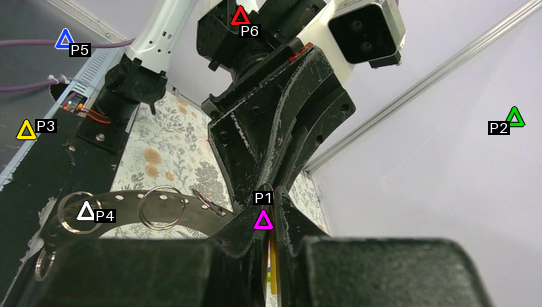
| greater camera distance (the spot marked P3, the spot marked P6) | The spot marked P3 |
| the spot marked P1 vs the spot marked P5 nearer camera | The spot marked P1 |
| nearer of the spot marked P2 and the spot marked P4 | The spot marked P4 |
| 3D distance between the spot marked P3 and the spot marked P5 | 29 centimeters |
